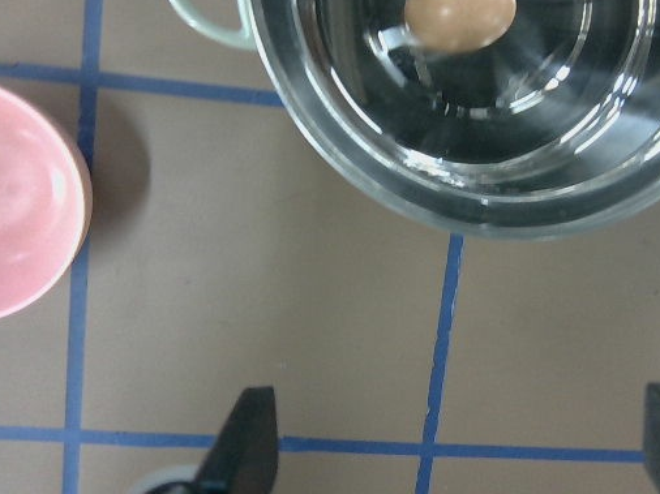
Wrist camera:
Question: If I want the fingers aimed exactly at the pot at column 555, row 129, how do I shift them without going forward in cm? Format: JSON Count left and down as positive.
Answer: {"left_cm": -7.0, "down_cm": -6.8}

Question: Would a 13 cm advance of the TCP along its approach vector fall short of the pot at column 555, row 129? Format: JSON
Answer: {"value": true}

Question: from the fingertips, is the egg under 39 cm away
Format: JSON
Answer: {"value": true}

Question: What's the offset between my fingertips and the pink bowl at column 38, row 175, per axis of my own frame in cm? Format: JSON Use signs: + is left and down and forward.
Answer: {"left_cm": 22.4, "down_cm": -4.2, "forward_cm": 18.9}

